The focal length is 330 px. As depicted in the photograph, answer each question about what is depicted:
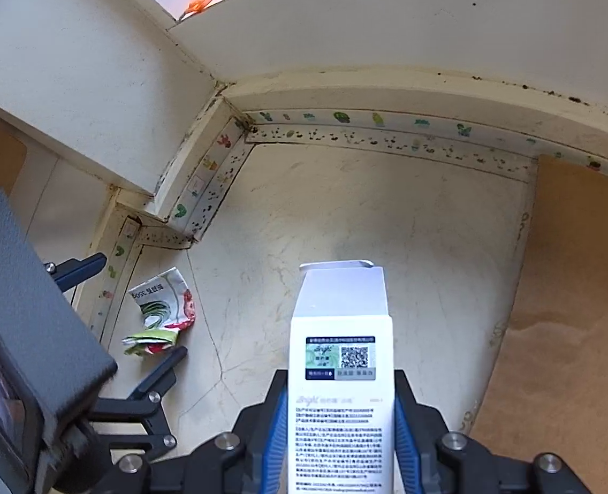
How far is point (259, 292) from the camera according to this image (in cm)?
19.6

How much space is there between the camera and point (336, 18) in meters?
0.14

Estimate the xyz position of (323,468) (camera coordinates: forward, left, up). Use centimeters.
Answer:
(8.3, -0.5, -6.6)

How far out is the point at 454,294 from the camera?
0.14m

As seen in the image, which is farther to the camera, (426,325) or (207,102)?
(207,102)

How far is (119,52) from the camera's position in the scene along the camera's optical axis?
0.16 meters

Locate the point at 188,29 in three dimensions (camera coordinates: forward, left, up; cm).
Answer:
(17.7, 8.0, 14.9)

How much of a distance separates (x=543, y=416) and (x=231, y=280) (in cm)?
19.2

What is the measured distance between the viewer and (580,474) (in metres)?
0.08

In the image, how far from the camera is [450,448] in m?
0.06

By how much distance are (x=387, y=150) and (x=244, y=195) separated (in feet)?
0.34

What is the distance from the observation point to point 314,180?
205 mm

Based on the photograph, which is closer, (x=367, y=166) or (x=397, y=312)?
(x=397, y=312)

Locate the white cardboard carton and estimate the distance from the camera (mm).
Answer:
(339, 407), 90 mm

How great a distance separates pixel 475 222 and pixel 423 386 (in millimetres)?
84

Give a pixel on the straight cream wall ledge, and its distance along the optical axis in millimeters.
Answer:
(391,85), 157 millimeters

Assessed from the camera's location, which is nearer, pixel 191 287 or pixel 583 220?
pixel 583 220

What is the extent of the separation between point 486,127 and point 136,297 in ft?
0.82

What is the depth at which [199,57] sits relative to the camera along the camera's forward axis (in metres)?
0.20
